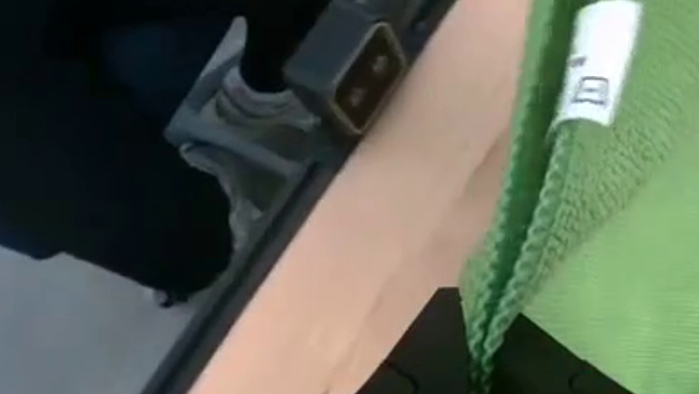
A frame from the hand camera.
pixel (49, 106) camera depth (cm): 62.8
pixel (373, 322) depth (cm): 27.2
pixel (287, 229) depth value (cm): 29.6
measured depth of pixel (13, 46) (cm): 59.7
